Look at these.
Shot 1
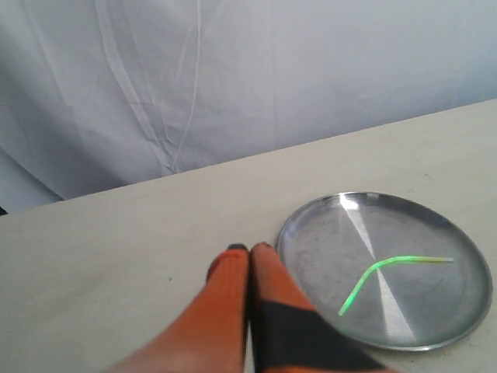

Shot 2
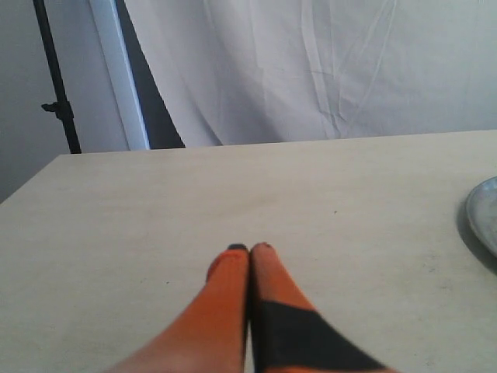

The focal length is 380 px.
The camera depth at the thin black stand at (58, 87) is 0.76m.
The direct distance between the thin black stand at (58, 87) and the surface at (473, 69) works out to 0.81m.
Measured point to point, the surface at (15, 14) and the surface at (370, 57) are 0.73m apart.
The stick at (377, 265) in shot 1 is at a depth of 0.50m.
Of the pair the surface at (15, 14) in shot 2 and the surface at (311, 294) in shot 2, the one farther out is the surface at (15, 14) in shot 2.
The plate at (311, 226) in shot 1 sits 0.57m from the camera.
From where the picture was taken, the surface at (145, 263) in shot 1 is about 0.53m away.
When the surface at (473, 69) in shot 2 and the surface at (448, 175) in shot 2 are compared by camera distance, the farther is the surface at (473, 69) in shot 2.
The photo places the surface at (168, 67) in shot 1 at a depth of 0.73m.
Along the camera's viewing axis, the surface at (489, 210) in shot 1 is 0.58m out.
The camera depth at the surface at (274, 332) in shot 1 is 0.07m.
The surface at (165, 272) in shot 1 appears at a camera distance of 0.51m.
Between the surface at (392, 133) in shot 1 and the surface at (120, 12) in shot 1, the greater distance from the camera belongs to the surface at (392, 133) in shot 1.
